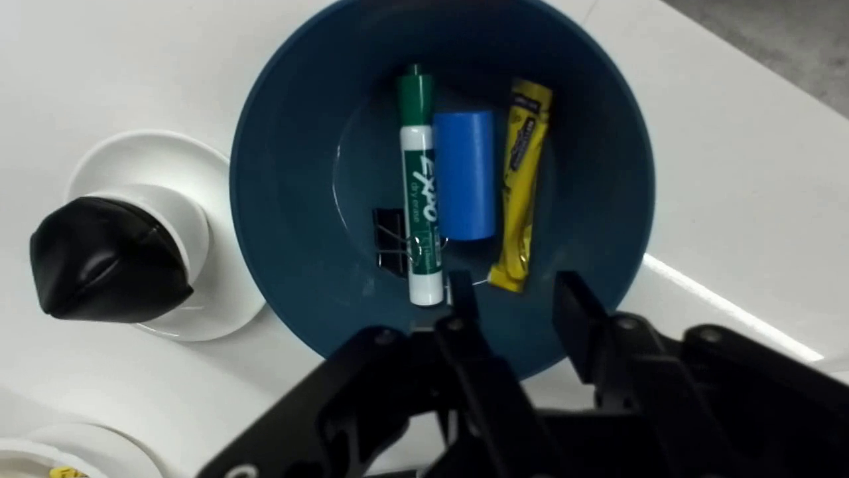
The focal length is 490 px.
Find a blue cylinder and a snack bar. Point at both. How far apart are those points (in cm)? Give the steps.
Blue cylinder: at (466, 176), depth ≈ 23.2 cm
Snack bar: at (524, 179), depth ≈ 24.1 cm
Offset in the image plane ≈ 3.0 cm
Depth offset = 24.1 - 23.2 = 0.9 cm
Straight-line distance = √(offset in the image plane² + depth offset²) = √(3.0² + 0.9²) = 3.1 cm
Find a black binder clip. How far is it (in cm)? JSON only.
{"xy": [391, 243], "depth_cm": 26.3}
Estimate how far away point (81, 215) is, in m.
0.196
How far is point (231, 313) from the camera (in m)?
0.281
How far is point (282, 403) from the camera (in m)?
0.097
